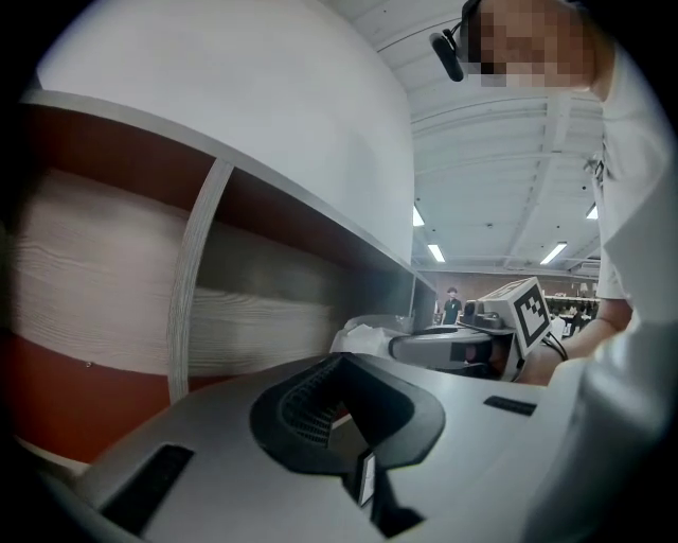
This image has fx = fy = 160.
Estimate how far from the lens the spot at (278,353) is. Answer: 23.1 centimeters
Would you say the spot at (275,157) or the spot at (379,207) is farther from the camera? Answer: the spot at (379,207)
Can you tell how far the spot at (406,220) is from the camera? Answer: 60.2 centimeters
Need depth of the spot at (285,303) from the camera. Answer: 24.3 centimeters
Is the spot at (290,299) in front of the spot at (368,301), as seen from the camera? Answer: yes
